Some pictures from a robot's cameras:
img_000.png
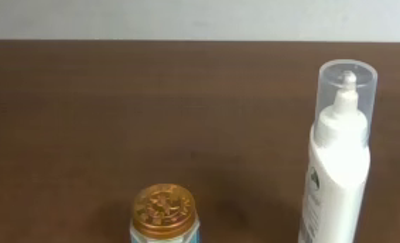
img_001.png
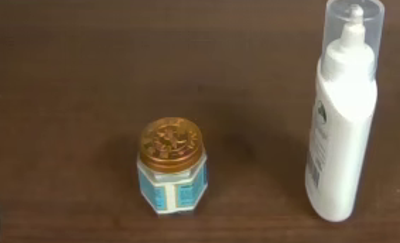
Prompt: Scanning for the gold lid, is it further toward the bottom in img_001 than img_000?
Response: no

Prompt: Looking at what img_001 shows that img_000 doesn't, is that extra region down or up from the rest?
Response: down

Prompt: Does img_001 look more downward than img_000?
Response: yes

